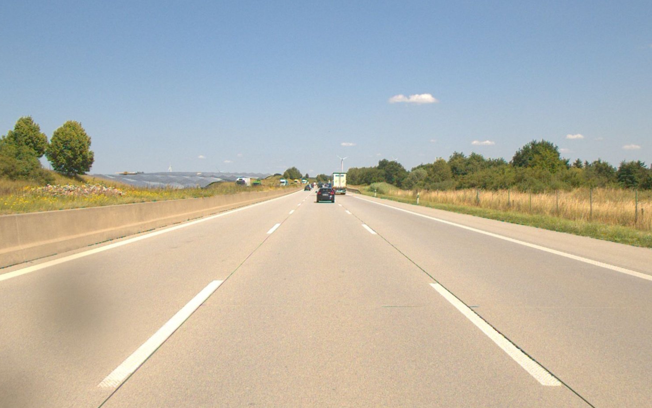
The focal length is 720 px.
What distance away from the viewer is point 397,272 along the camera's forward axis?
13.1 metres

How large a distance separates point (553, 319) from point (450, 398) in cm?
363

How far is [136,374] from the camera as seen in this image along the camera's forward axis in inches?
234

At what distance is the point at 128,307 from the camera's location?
30.1 ft

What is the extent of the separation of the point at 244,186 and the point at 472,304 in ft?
183

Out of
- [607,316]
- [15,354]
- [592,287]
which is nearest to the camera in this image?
[15,354]

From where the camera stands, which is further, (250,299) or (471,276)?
(471,276)

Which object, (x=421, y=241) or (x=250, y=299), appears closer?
(x=250, y=299)

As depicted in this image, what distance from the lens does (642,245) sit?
19.5m

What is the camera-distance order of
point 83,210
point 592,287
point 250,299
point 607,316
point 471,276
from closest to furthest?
point 607,316 → point 250,299 → point 592,287 → point 471,276 → point 83,210

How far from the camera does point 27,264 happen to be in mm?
14203

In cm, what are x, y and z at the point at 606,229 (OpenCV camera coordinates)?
(1032, 90, 2621)

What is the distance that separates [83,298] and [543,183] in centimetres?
6291

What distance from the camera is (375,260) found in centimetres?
1509

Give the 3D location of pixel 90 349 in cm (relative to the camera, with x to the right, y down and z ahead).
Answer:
(-224, 131, 685)

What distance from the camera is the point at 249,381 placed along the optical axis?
18.5 feet

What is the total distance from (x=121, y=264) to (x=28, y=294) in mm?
3891

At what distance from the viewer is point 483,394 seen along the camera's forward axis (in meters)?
5.42

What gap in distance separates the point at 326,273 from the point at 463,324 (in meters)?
4.81

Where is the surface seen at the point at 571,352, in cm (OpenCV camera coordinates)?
(232, 134, 679)

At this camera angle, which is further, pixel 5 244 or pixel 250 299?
pixel 5 244

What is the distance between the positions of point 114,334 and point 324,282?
4.58 metres

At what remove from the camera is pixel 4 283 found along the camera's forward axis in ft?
37.1
